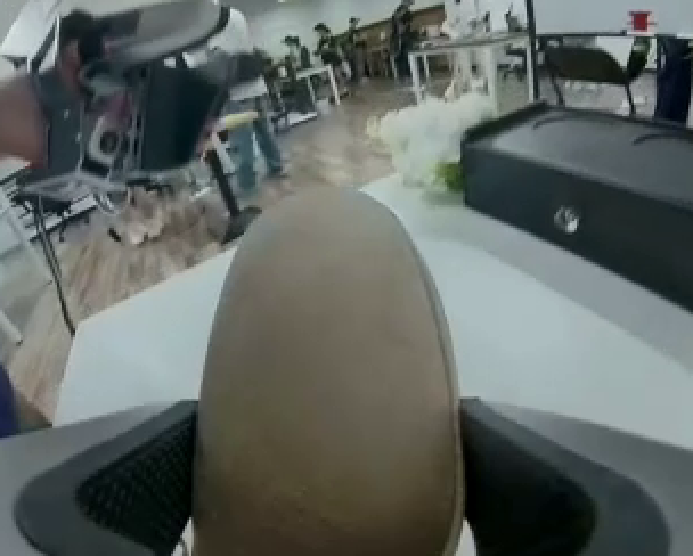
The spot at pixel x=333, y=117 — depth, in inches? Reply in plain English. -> Along the camera's viewing axis, the spot at pixel x=333, y=117 is 196.0 inches out.
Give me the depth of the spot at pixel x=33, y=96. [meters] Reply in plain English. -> The spot at pixel x=33, y=96 lies at roughly 0.162 meters from the camera.
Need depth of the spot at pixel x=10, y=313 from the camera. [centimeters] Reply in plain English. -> From the viewpoint of this photo, the spot at pixel x=10, y=313 is 222.8 centimeters away.
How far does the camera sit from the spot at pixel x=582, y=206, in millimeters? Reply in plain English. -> The distance between the lens and the spot at pixel x=582, y=206 is 220 millimeters.
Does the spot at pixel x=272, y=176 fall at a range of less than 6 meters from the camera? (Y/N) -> Y
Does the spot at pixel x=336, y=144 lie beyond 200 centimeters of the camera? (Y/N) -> Y
